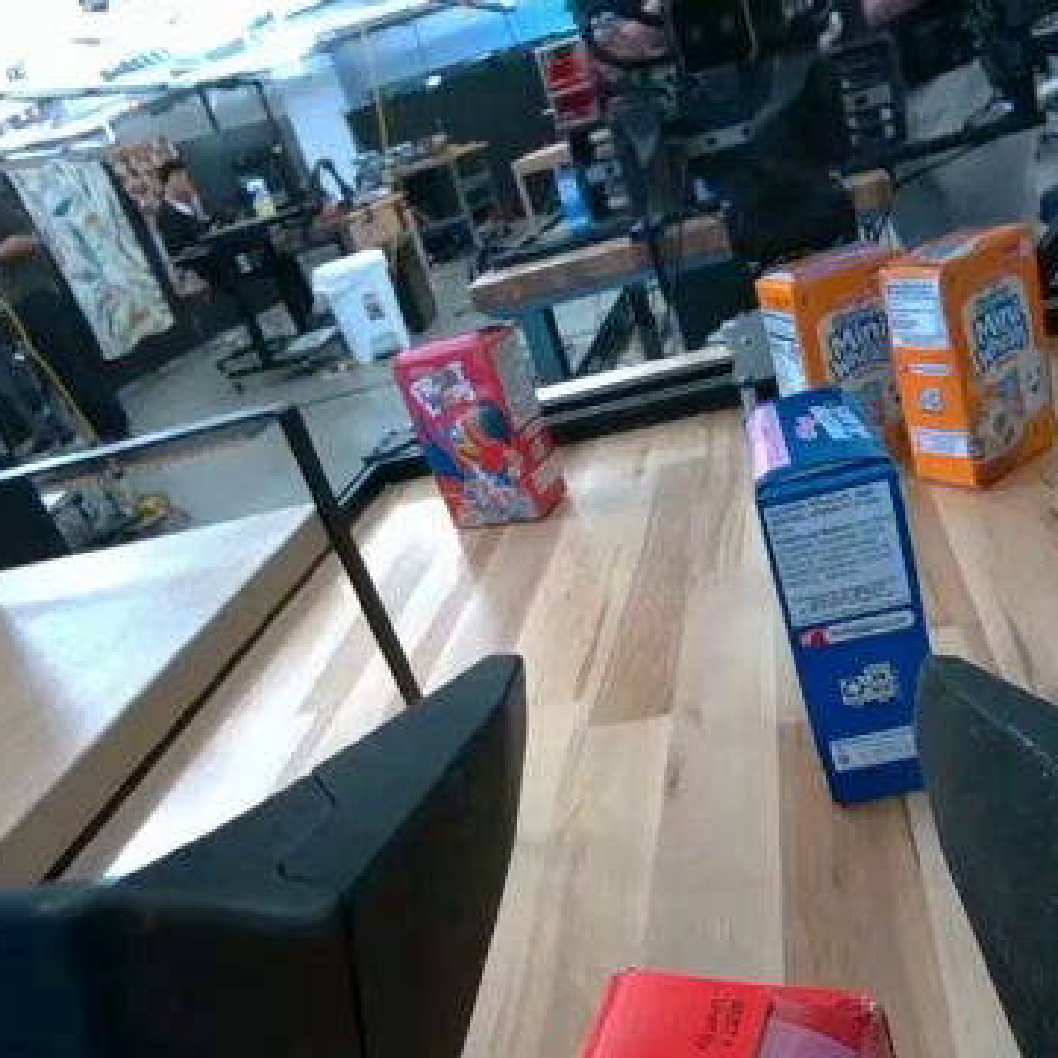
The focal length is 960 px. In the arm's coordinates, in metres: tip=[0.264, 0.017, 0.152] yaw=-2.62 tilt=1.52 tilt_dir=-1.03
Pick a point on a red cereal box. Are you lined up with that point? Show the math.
Red cereal box: pixel (671, 1015)
Spot straight below the gripper: (818, 982)
Error right in the picture ≈ -0.019 m
Error up in the picture ≈ -0.003 m
Picture right, in the arm's axes = (cos(yaw), sin(yaw)) = (cos(-2.62), sin(-2.62)) = (-0.867, -0.498)
Picture up, in the arm's axes = (-sin(yaw), cos(yaw)) = (0.498, -0.867)
Move = error right × picture right + error up × picture up = -0.019 × (-0.867, -0.498) + (-0.003) × (0.498, -0.867) = (0.015, 0.012) m
Target = tip + move = (0.264, 0.017) + (0.015, 0.012) = (0.279, 0.029) m
Distance to move = √(0.015² + 0.012²) = 0.019 m
Lined up (within 0.02 m)? 0.019 < 0.02, so yes
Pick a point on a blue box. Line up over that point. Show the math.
Blue box: pixel (833, 518)
Spot straight below the gripper: (818, 982)
Error right in the picture ≈ 0.030 m
Error up in the picture ≈ 0.166 m
Picture right, in the arm's axes = (cos(yaw), sin(yaw)) = (cos(-2.62), sin(-2.62)) = (-0.867, -0.498)
Picture up, in the arm's axes = (-sin(yaw), cos(yaw)) = (0.498, -0.867)
Move = error right × picture right + error up × picture up = 0.030 × (-0.867, -0.498) + 0.166 × (0.498, -0.867) = (0.057, -0.159) m
Target = tip + move = (0.264, 0.017) + (0.057, -0.159) = (0.321, -0.142) m
Distance to move = √(0.057² + (-0.159)²) = 0.169 m
Lined up to begin with (within 0.02 m)? 0.169 ≥ 0.02, so no
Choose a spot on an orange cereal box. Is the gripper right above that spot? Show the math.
Orange cereal box: pixel (965, 304)
Spot straight below the gripper: (818, 982)
Error right in the picture ≈ 0.135 m
Error up in the picture ≈ 0.387 m
Picture right, in the arm's axes = (cos(yaw), sin(yaw)) = (cos(-2.62), sin(-2.62)) = (-0.867, -0.498)
Picture up, in the arm's axes = (-sin(yaw), cos(yaw)) = (0.498, -0.867)
Move = error right × picture right + error up × picture up = 0.135 × (-0.867, -0.498) + 0.387 × (0.498, -0.867) = (0.076, -0.403) m
Target = tip + move = (0.264, 0.017) + (0.076, -0.403) = (0.340, -0.386) m
Distance to move = √(0.076² + (-0.403)²) = 0.410 m
Lined up (within 0.02 m)? 0.410 ≥ 0.02, so no
